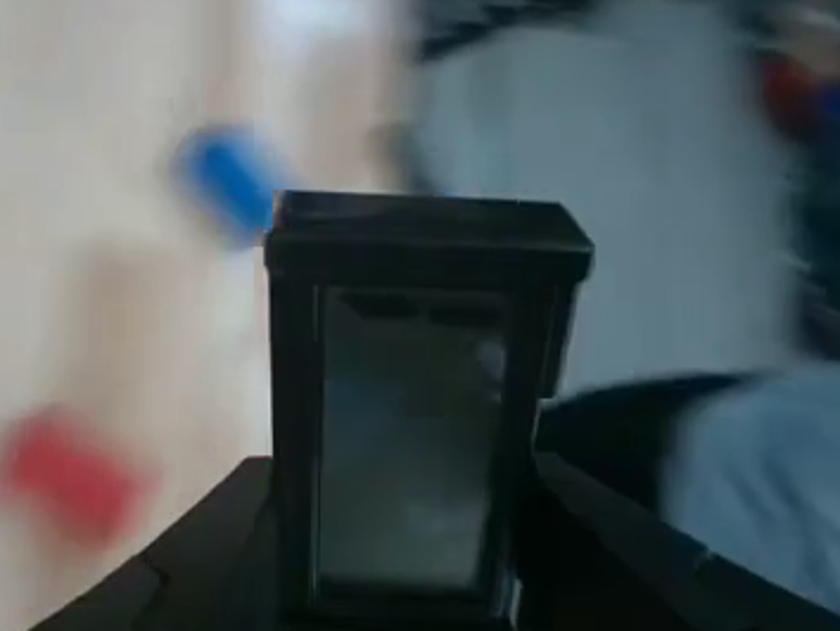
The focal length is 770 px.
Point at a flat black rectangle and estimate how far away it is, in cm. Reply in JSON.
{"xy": [418, 437], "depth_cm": 9.5}
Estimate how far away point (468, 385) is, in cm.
9.1
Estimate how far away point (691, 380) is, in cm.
95.6
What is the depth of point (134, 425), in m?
0.37
